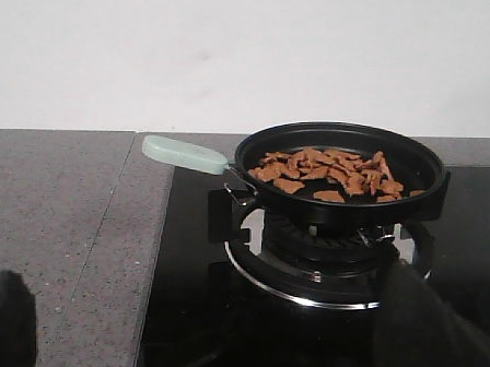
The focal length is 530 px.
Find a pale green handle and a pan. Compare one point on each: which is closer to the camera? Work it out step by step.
Pale green handle: pixel (177, 153), depth ≈ 37.9 cm
Pan: pixel (415, 164), depth ≈ 45.5 cm
Comparison: 37.9 < 45.5
Answer: pale green handle
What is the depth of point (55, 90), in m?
0.687
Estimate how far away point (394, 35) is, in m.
0.651
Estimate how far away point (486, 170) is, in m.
0.622
